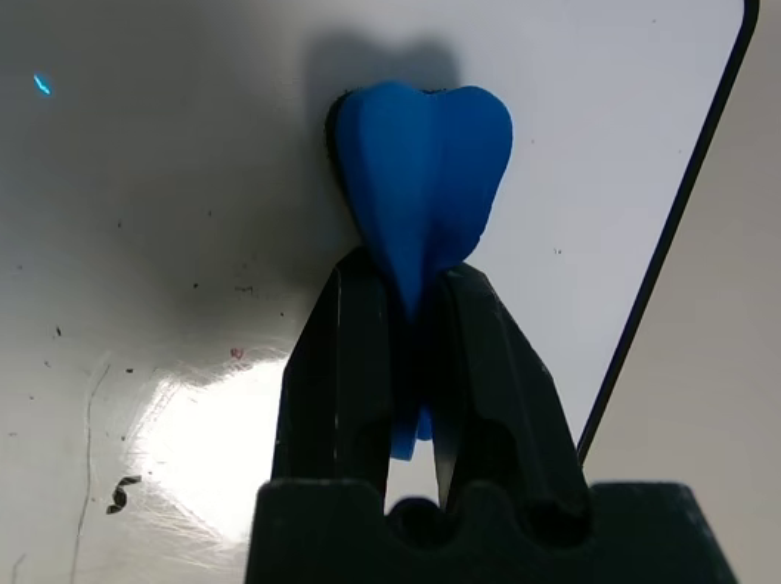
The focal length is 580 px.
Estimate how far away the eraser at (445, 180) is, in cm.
11.6
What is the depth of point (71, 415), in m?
0.117
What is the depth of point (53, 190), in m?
0.103
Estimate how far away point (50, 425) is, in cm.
11.5
